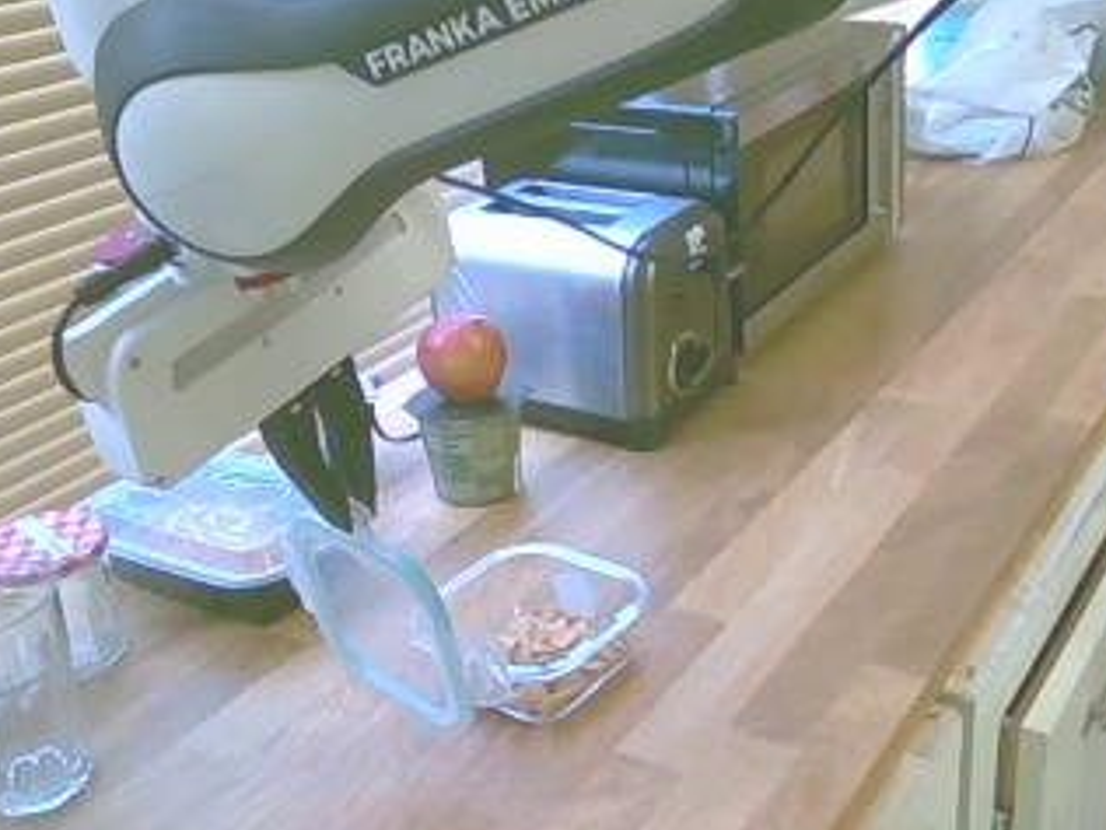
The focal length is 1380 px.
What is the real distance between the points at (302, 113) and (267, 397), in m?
0.24
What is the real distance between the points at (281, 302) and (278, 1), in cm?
22.2
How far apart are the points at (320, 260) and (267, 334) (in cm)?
16.8
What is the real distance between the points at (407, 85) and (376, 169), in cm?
3.1
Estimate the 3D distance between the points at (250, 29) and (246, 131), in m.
0.03
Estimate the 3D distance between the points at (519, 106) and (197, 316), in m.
0.24
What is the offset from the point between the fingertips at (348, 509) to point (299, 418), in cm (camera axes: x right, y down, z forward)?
-0.9, -4.6, -6.4
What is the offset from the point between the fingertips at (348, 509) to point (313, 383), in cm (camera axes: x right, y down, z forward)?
-0.2, -6.3, -6.4
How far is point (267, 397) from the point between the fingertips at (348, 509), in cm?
11.0
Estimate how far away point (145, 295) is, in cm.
57.4
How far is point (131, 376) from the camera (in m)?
0.56
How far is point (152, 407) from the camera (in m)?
0.58
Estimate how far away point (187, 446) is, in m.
0.60
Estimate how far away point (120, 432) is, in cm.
57.3
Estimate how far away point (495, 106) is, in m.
0.41
